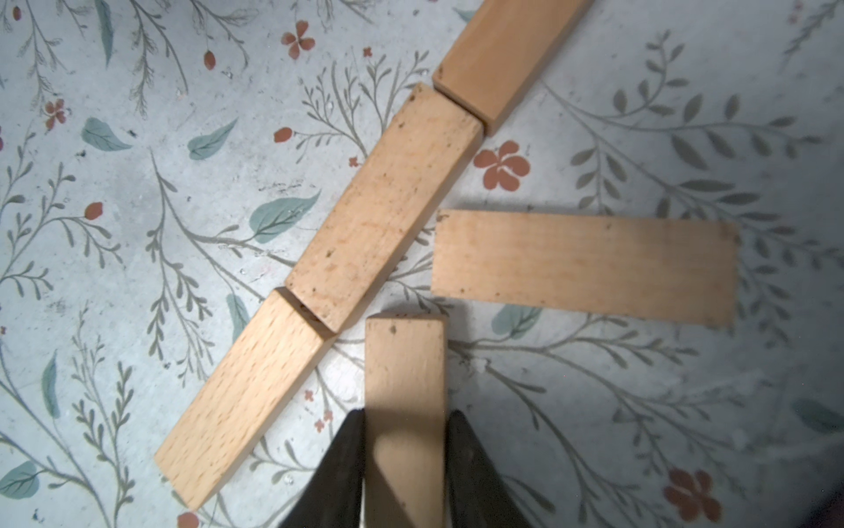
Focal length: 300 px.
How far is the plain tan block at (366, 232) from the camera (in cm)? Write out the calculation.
Real size ≈ 7.4 cm
Edges: (312, 310), (455, 104)
Size in pixels = √((455 − 312)² + (310 − 104)²) = 251 px
Depth = focal length × real size / size in pixels = 300 × 7.4 / 251 = 8.8 cm
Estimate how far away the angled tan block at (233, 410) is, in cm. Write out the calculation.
Real size ≈ 7.6 cm
Edges: (175, 490), (307, 310)
Size in pixels = √((307 − 175)² + (490 − 310)²) = 223 px
Depth = focal length × real size / size in pixels = 300 × 7.6 / 223 = 10.2 cm
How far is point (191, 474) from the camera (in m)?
0.101
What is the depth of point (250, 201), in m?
0.119
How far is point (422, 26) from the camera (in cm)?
10.7
